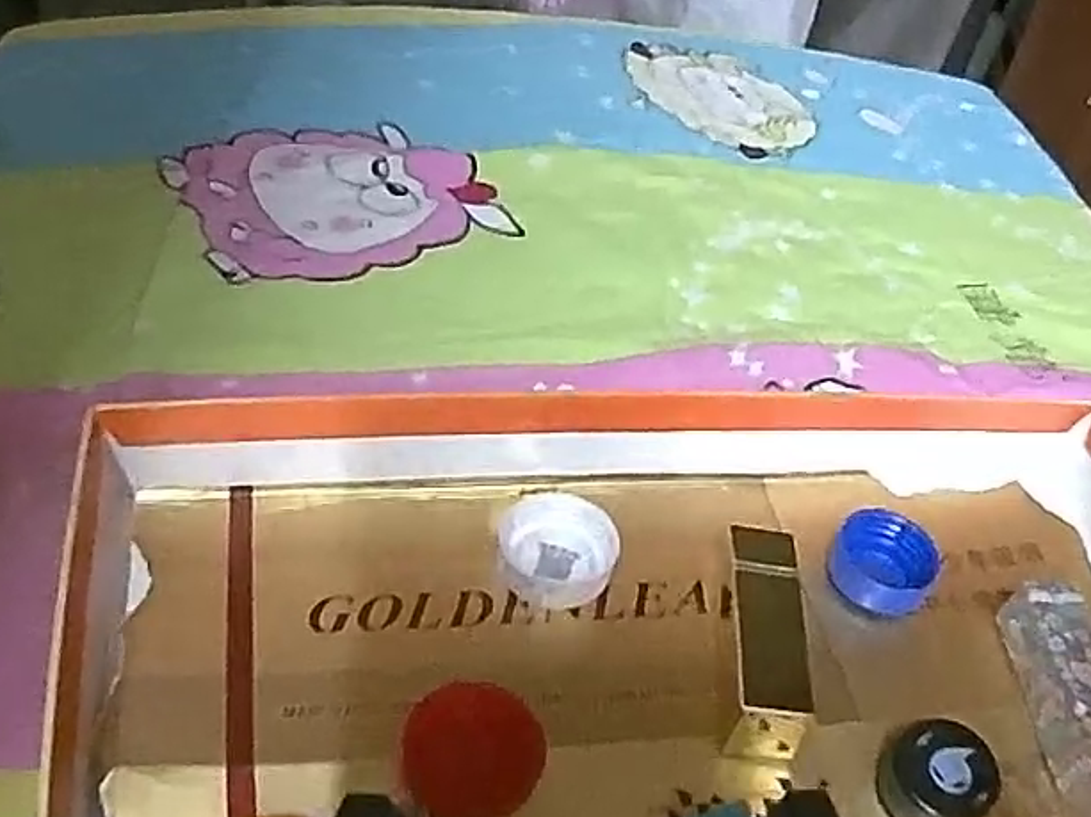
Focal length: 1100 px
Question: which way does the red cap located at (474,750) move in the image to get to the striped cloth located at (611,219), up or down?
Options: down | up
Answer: up

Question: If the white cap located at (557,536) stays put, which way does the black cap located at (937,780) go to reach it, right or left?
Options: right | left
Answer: left

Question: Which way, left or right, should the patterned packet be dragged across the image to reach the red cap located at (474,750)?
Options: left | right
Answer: left

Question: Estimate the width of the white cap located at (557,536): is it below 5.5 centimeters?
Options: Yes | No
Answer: Yes

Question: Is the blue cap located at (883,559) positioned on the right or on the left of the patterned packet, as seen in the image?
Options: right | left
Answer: left

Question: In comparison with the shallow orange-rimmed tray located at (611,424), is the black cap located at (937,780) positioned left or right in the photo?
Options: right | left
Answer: right

